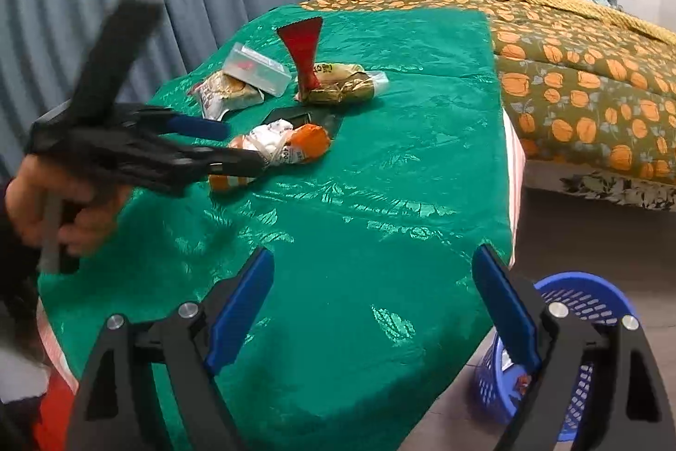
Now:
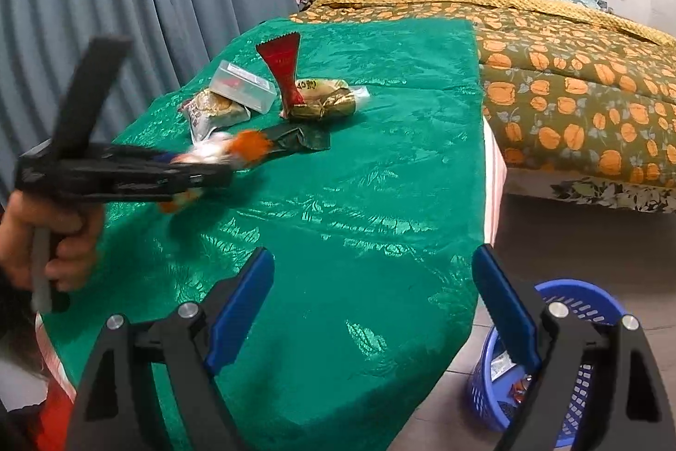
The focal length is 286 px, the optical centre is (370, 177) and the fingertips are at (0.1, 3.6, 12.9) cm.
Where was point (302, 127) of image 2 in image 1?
[316, 111]
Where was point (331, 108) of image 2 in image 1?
[349, 93]
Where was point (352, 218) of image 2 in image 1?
[374, 201]
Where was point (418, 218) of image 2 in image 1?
[442, 202]
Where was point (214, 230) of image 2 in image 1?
[229, 212]
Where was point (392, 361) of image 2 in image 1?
[420, 347]
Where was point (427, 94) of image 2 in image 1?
[443, 81]
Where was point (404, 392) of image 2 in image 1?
[428, 381]
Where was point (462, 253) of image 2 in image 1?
[489, 236]
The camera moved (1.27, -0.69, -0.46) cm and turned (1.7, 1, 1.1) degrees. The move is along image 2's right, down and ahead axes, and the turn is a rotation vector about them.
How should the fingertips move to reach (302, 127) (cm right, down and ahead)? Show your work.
Same point in image 1: (316, 111)
Lens distortion: small
With the camera's turn undone = (316, 111) rotated by (-1.7, -1, -1.1) degrees = (310, 121)
Disparity in x = 310 - 302 = 8 px, too small to triangulate
Depth ≈ 28.6 cm
Right of the camera ≈ -7.1 cm
Down from the camera ≈ -5.1 cm
From the fingertips = (right, down, depth) - fingertips = (-7.1, -5.1, 28.6) - (0.1, 3.6, 12.9) = (-7.2, -8.7, 15.7) cm
Between the fingers? no
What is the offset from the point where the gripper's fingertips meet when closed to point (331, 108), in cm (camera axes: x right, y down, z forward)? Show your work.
Same point in image 1: (349, 93)
Lens distortion: small
With the camera's turn undone = (349, 93) rotated by (-1.7, -1, -1.1) degrees = (343, 102)
Disparity in x = 343 - 331 = 12 px
Pixels from centre = 343 - 370 = -27 px
Depth = (focal length · move right - pixels from centre · move ahead) / disparity = (286 · 1.27 - (-27) · (-0.46)) / 12 = (363.22 - 12.42) / 12 = 350.8 / 12 = 29.2 cm
Right of the camera ≈ -4.1 cm
Down from the camera ≈ -7.2 cm
From the fingertips = (right, down, depth) - fingertips = (-4.1, -7.2, 29.2) - (0.1, 3.6, 12.9) = (-4.2, -10.8, 16.3) cm
Between the fingers? no
